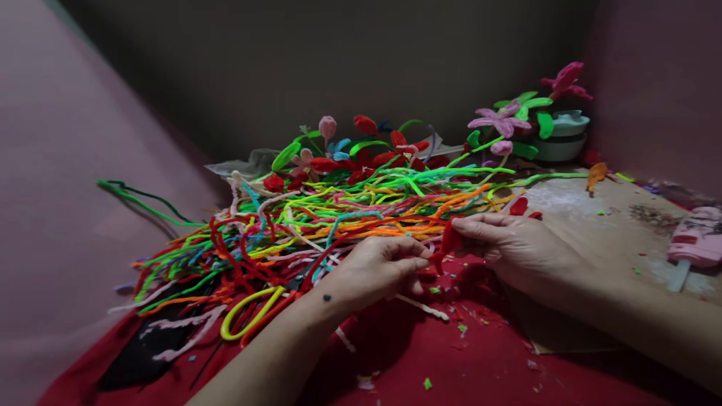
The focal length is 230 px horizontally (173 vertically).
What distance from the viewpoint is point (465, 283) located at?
0.243m

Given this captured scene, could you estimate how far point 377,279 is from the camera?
0.580 ft

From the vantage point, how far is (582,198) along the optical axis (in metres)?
0.298

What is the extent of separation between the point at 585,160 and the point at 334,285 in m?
0.490

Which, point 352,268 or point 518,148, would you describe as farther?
point 518,148

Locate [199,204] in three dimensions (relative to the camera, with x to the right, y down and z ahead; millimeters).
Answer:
(-311, 7, 491)

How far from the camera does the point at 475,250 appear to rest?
0.231 metres

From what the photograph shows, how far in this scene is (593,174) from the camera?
1.067ft

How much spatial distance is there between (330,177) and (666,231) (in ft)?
1.573

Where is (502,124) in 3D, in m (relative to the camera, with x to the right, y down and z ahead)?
(0.226, -0.167, 0.347)

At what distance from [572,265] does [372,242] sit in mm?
156

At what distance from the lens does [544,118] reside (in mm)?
338

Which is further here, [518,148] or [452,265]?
[518,148]

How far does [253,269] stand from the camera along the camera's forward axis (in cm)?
32.1

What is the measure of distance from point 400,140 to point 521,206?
24.3 cm

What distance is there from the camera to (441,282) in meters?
0.255

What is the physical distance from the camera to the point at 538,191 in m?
0.337

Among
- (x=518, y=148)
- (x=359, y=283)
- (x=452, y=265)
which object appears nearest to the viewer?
(x=359, y=283)

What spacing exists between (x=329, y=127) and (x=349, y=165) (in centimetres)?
8.9

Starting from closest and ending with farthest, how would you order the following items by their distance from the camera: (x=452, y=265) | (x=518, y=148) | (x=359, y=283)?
(x=359, y=283) → (x=452, y=265) → (x=518, y=148)

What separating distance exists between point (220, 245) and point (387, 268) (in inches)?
10.68

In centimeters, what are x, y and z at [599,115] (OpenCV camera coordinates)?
(40.3, -19.6, 34.7)
